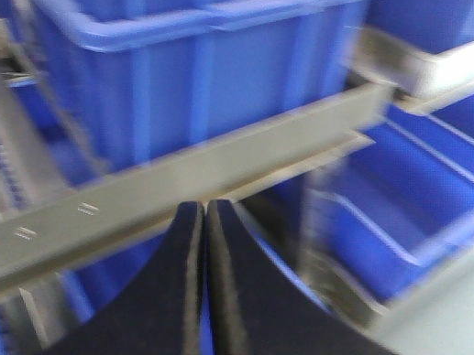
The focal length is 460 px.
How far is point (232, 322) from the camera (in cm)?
6.7
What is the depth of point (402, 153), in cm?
115.5
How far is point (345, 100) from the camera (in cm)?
60.8
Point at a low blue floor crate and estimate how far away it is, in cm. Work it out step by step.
Position in the image: (402, 208)
Endpoints: (354, 274), (445, 156)
Size in pixels = sqrt((445 - 354)^2 + (274 - 156)^2) = 149 px
Actual size ≈ 35.4 cm
Depth = focal length * actual size / size in pixels = 460 * 35.4 / 149 = 109.3 cm
